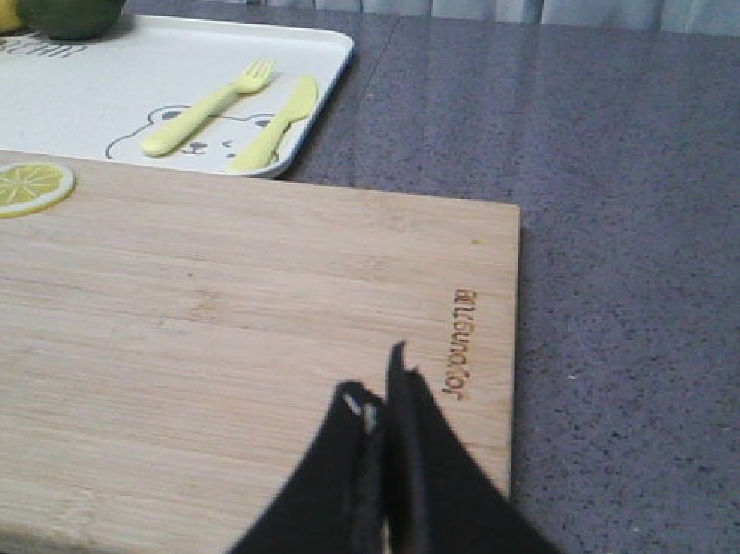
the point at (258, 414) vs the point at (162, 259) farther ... point at (162, 259)
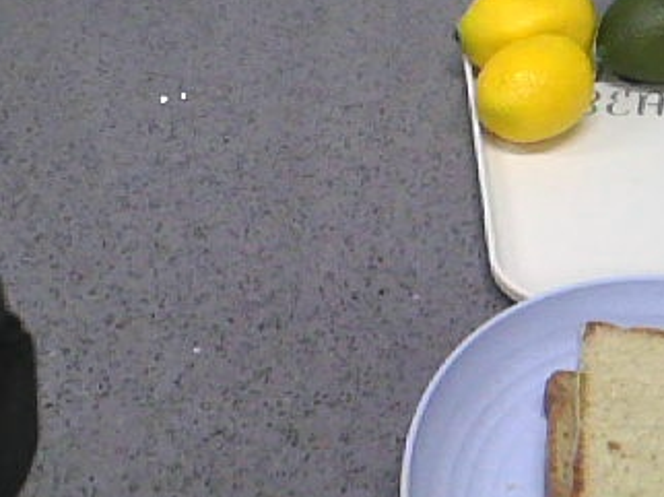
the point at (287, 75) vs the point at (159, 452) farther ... point at (287, 75)
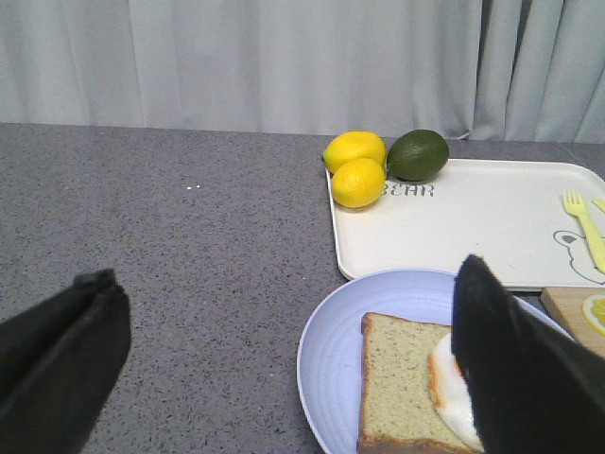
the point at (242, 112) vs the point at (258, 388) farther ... point at (242, 112)
